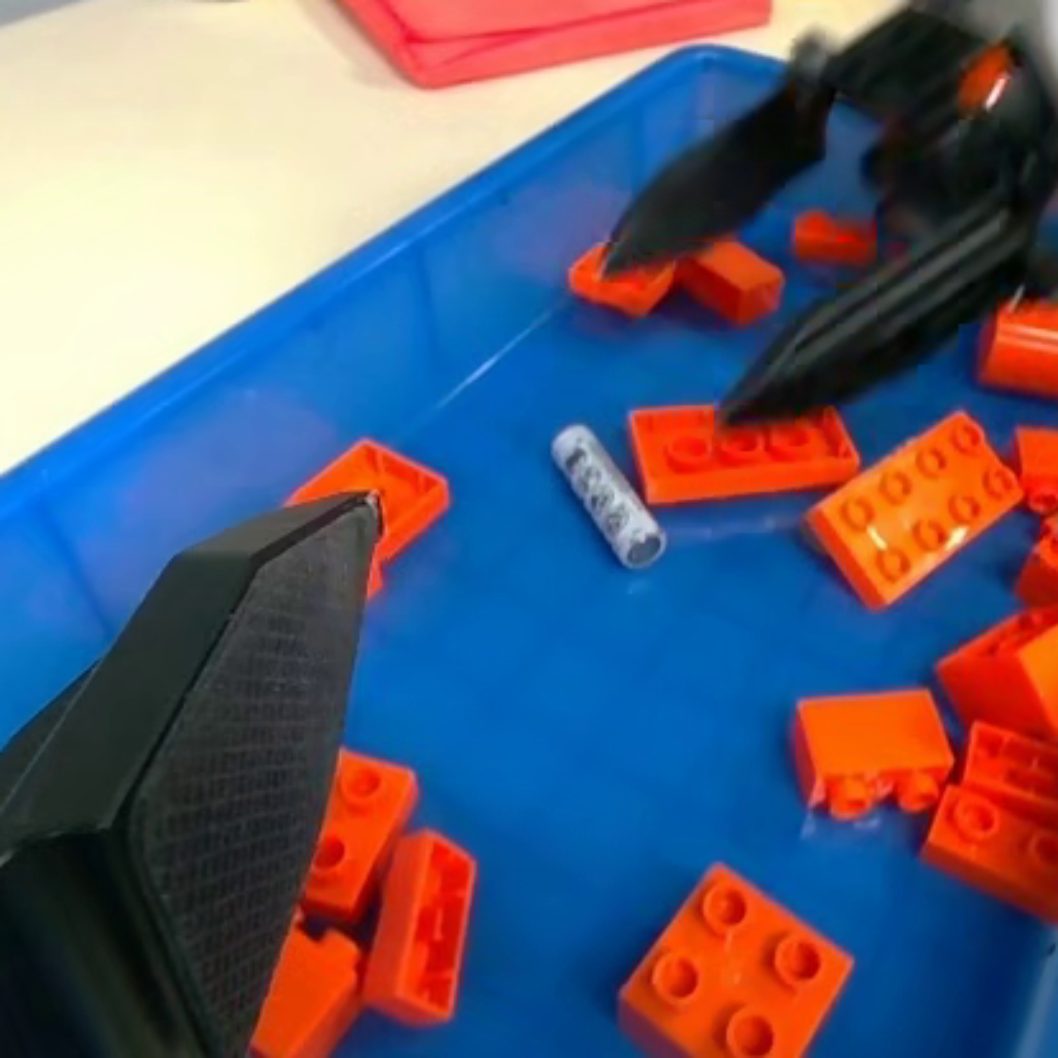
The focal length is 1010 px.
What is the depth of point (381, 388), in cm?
28.0
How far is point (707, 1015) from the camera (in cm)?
17.0
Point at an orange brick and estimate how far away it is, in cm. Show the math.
Location: (868, 750)
Edge pixels: (796, 760), (949, 747)
Size in pixels = sqrt((949 - 796)**2 + (760 - 747)**2) = 154 px
Actual size ~ 3.2 cm
Distance from the camera = focal length * actual size / size in pixels = 1010 * 3.2 / 154 = 21.0 cm
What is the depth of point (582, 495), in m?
0.274
